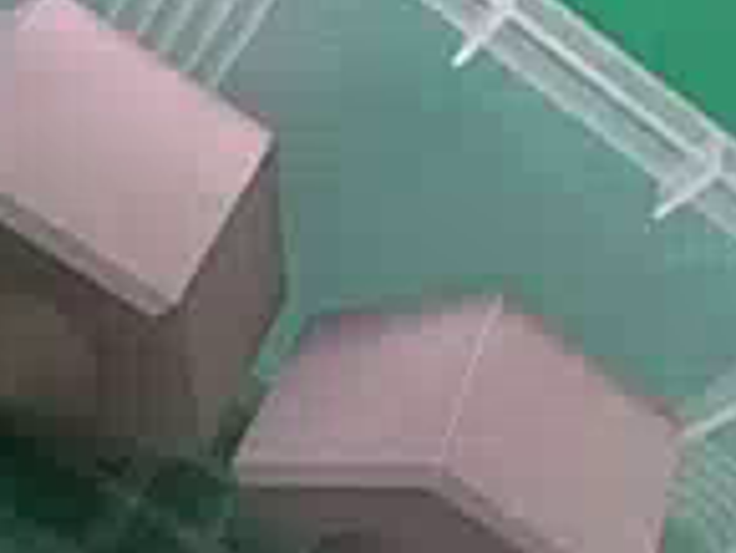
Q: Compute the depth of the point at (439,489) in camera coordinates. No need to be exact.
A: 200 millimetres from the camera.
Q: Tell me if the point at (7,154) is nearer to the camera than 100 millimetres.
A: No.
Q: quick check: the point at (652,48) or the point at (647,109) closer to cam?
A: I'd say the point at (647,109).
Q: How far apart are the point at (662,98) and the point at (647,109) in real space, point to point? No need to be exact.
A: Close to 4 millimetres.
